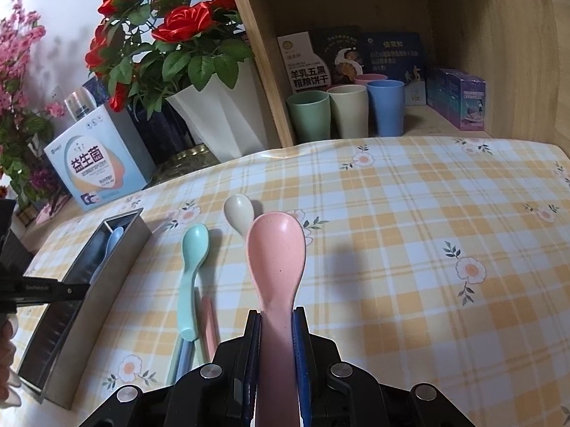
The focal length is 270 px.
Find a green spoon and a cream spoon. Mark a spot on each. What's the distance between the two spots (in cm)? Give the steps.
Green spoon: at (193, 262), depth ≈ 28.2 cm
Cream spoon: at (238, 213), depth ≈ 31.6 cm
Offset in the image plane ≈ 7.2 cm
Depth offset = 31.6 − 28.2 = 3.4 cm
Distance = √(offset in the image plane² + depth offset²) = √(7.2² + 3.4²) = 8.0 cm
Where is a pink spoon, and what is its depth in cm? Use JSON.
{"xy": [275, 262], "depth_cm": 15.7}
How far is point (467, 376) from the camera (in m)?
0.137
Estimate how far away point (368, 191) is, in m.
0.306
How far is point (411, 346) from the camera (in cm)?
16.8
